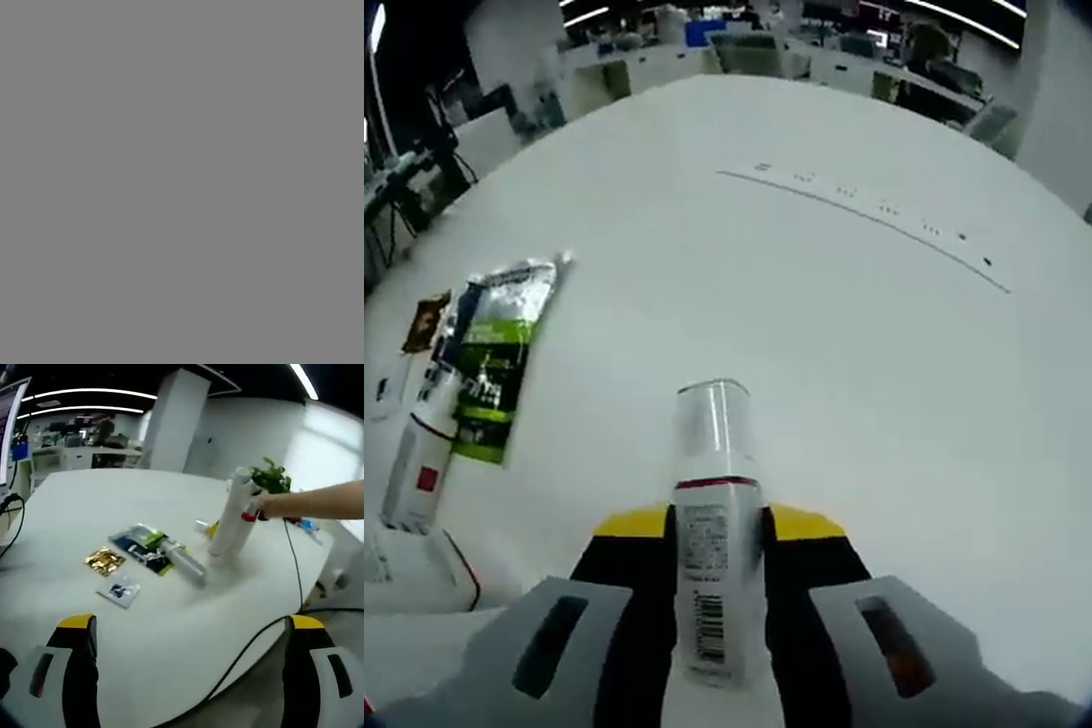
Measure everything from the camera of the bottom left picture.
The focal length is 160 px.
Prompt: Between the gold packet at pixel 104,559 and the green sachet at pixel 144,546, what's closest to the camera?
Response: the gold packet

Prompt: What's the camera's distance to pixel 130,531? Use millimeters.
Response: roughly 388 millimeters

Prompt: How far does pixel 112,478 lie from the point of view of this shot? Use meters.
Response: roughly 0.751 meters

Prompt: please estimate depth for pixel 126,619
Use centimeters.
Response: roughly 21.1 centimeters

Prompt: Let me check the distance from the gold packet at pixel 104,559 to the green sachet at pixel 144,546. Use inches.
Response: roughly 3.8 inches

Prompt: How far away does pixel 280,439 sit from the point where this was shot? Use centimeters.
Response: roughly 187.9 centimeters

